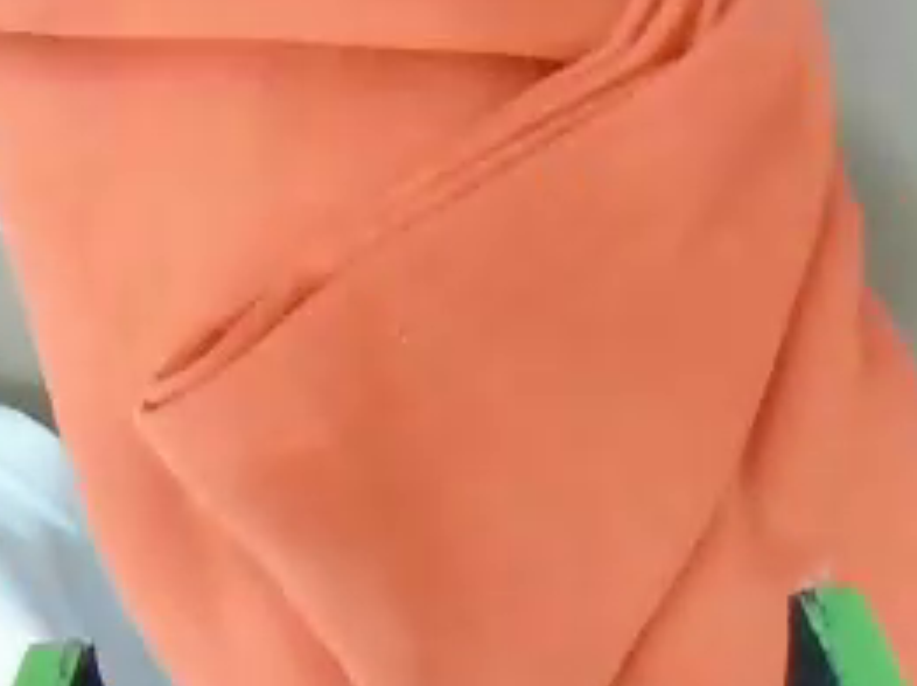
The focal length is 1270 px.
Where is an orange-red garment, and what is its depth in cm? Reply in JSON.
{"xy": [369, 22], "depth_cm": 19.9}
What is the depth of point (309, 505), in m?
0.210
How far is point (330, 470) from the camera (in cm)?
20.9
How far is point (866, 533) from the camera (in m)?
0.217
